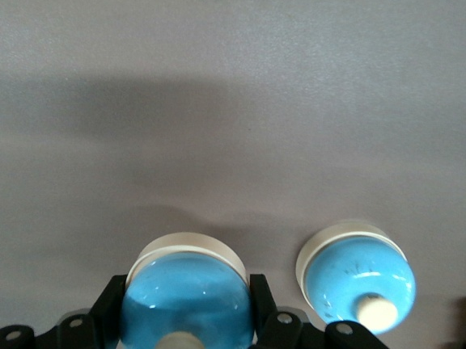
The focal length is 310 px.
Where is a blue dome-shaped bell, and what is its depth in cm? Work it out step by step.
Pixel: (183, 291)
Edge pixels: (123, 299), (250, 299)
Span in the image = 250 − 123 = 127 px
True span ≈ 5.3 cm
Distance from the camera = focal length × true span ÷ span in the image = 310 × 5.3 ÷ 127 = 12.9 cm
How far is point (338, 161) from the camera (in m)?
0.177
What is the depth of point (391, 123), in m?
0.169
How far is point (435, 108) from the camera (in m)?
0.166
